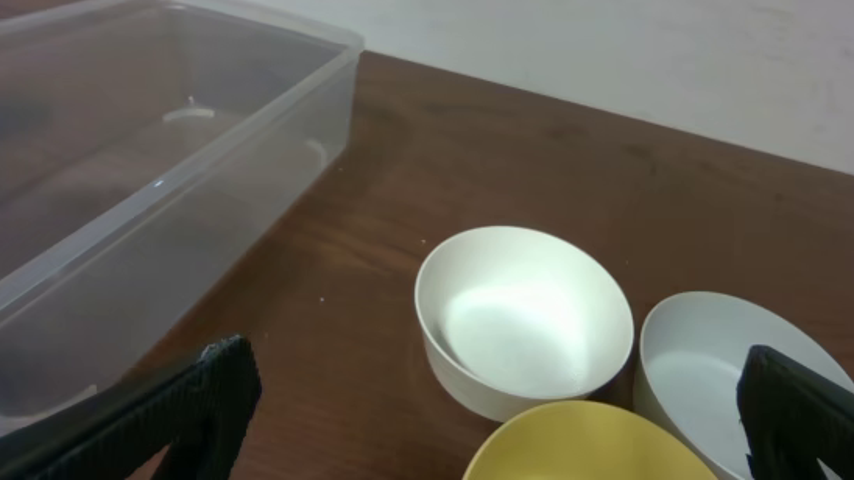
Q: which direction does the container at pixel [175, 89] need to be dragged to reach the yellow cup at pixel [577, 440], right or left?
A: right
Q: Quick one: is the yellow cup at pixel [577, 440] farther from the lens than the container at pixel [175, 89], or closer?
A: closer
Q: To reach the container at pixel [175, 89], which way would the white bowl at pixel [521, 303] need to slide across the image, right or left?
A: left
